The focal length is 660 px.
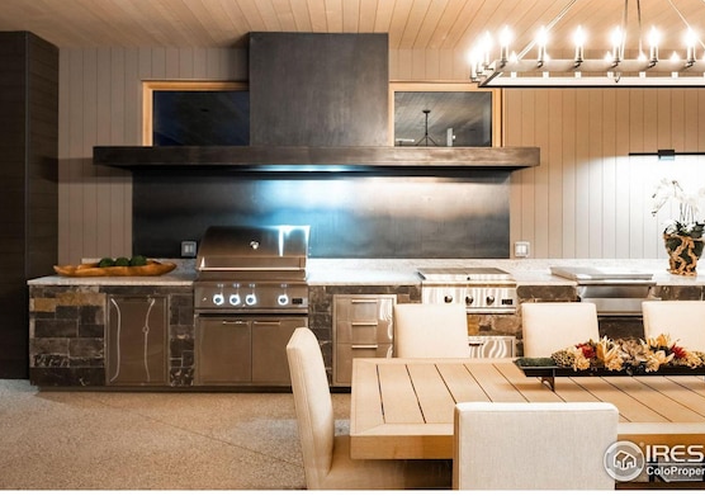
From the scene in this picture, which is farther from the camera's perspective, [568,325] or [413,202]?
[413,202]

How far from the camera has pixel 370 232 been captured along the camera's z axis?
5.06 meters

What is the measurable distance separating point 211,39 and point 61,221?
5.95 ft

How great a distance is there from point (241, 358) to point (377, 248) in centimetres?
136

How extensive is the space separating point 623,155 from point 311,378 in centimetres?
390

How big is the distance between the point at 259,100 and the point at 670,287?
10.1ft

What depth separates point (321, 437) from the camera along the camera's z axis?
207 centimetres

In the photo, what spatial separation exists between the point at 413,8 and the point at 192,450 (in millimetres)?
2867

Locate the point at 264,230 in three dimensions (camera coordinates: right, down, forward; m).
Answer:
(-0.64, -0.13, 4.78)

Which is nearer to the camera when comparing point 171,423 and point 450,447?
point 450,447

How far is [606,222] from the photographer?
16.7 ft

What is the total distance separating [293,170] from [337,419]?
6.23ft

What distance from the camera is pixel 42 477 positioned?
3.02 m

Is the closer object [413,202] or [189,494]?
[189,494]

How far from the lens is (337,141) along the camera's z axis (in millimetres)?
4732

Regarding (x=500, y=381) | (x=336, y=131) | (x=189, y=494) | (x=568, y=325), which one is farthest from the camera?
(x=336, y=131)

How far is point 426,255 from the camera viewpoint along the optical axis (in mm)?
5083

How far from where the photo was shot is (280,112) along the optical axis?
15.4 feet

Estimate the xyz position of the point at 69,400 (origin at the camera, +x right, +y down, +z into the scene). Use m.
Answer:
(-1.83, 0.98, 4.30)

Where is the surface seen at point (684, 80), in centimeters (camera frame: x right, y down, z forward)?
(134, -68, 265)

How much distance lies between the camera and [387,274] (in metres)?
4.66

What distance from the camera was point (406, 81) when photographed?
5.06 metres

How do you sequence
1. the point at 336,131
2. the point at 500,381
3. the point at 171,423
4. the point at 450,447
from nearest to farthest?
the point at 450,447
the point at 500,381
the point at 171,423
the point at 336,131
